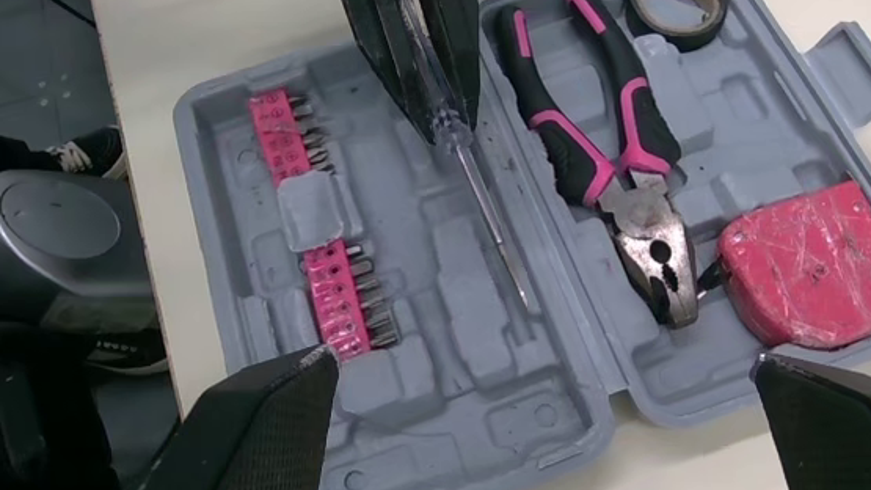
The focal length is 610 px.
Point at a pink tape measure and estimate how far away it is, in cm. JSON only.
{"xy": [809, 269], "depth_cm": 21.0}
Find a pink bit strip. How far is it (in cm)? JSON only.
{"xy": [335, 300], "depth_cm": 21.8}
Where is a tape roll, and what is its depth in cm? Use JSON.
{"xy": [678, 0], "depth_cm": 26.2}
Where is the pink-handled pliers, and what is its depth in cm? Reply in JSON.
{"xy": [647, 126], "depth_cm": 23.0}
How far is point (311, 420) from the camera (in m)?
0.088
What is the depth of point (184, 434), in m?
0.065
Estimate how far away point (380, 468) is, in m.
0.212
